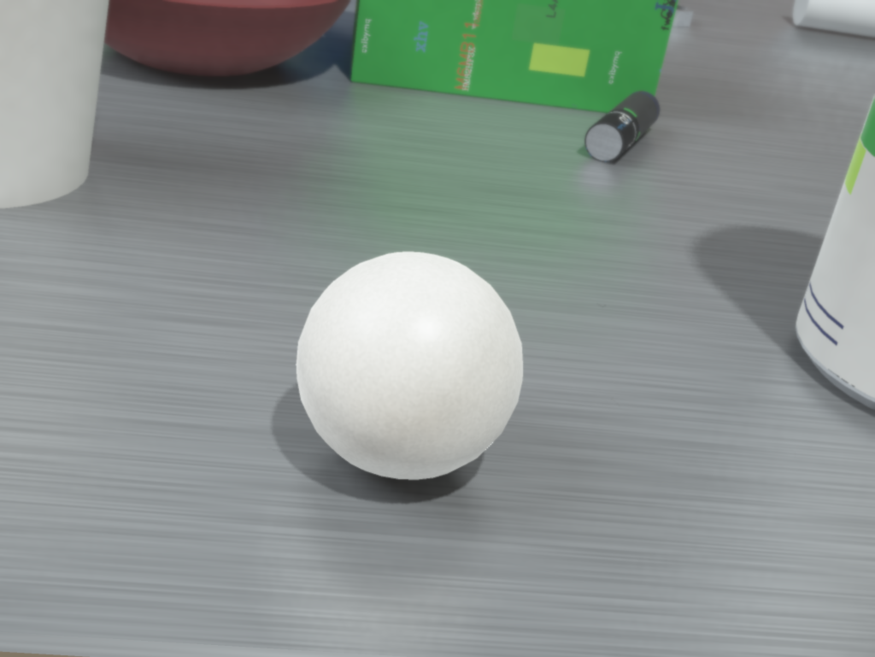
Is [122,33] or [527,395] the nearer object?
[527,395]

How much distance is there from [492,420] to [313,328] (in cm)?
3.6

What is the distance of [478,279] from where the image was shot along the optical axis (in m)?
0.203

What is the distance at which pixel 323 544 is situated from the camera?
195mm

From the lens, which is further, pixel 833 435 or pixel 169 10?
pixel 169 10

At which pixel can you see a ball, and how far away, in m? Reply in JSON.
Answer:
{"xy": [409, 365], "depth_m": 0.188}

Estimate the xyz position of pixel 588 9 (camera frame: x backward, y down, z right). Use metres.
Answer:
(-0.416, -0.120, 0.057)

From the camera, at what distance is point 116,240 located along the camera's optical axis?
0.929ft

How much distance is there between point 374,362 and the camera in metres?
0.189

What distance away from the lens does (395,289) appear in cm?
19.3

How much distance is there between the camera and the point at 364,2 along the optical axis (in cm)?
41.0

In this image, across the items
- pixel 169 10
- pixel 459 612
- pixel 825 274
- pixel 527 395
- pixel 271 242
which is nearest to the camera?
pixel 459 612

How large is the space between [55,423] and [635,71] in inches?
11.35

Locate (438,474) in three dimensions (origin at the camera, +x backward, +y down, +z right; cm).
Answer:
(-20.4, 2.7, 0.0)

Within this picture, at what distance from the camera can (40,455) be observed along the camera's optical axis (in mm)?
205

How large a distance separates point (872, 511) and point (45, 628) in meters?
0.161

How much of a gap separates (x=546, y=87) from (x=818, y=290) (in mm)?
186

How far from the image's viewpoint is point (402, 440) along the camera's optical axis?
0.630 feet
